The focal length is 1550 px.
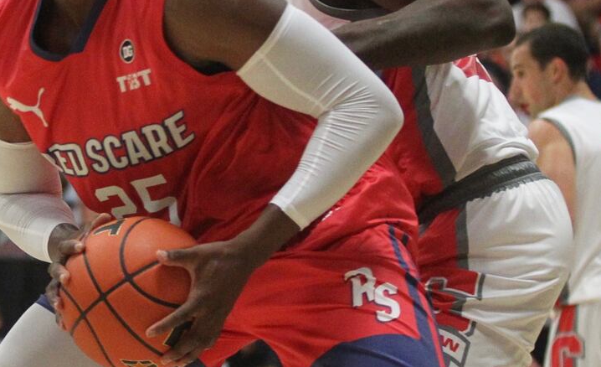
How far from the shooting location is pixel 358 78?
10.4 ft

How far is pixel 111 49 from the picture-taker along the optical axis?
3.28 m

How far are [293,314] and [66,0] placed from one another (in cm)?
85

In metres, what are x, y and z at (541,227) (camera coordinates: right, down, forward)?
(0.61, 0.11, 3.95)

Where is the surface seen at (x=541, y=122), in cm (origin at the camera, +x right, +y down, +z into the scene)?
(88, -22, 571)

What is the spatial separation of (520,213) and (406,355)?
0.81m

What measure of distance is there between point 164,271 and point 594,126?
3.08 metres

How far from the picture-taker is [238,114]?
3.35m

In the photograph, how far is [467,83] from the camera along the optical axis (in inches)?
152

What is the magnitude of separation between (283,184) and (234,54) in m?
0.36

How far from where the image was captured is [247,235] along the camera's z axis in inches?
122

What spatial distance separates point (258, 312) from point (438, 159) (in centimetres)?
75

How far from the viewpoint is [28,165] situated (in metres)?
3.72

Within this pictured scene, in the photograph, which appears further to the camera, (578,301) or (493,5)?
(578,301)

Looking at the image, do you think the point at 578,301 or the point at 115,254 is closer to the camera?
the point at 115,254

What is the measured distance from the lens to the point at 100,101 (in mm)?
3309

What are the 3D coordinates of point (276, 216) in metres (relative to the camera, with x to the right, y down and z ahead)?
(-0.05, 0.07, 3.12)

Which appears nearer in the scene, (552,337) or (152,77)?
(152,77)

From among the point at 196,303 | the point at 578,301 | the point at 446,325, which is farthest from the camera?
the point at 578,301

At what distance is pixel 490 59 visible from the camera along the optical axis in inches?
362

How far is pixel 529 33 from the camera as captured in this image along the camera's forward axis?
19.6ft

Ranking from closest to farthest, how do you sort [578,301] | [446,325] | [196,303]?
[196,303] < [446,325] < [578,301]

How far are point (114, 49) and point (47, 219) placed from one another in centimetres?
53
